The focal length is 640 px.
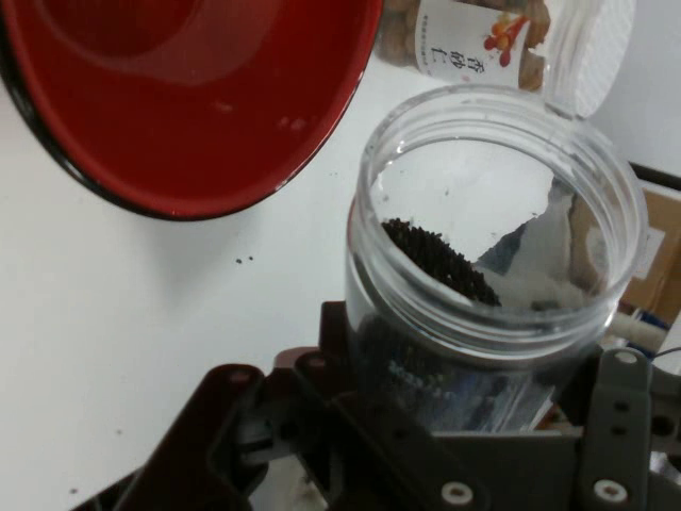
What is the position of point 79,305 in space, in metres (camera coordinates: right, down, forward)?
(-0.107, 0.021, 0.265)

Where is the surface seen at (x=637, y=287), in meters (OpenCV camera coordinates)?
(0.589, 0.066, 1.289)

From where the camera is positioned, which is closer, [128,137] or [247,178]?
[128,137]

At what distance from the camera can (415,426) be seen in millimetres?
108

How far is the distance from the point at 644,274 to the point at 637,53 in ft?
1.573

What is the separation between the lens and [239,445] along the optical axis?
12.9 centimetres

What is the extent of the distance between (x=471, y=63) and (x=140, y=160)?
0.604 ft

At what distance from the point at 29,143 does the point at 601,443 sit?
7.98 inches

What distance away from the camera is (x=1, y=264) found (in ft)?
0.757

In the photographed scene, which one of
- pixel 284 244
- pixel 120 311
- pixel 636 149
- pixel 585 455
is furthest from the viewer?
pixel 636 149

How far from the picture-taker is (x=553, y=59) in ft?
0.969

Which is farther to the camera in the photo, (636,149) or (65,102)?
(636,149)

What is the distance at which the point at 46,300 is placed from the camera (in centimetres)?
25.1

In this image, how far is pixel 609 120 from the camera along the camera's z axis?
1.046 metres

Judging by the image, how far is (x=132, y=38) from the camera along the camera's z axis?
0.767 ft

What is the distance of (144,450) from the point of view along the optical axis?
33.1 cm

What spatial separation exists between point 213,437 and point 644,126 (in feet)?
3.571

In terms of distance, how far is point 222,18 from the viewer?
25.2 centimetres

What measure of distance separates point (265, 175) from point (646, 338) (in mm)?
980

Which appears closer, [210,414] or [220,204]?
[210,414]

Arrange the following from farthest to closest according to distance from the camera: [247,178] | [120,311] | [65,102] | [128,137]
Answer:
[120,311], [247,178], [128,137], [65,102]

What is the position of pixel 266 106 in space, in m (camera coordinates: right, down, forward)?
(-0.029, -0.058, 0.253)

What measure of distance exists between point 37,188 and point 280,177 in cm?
8.6
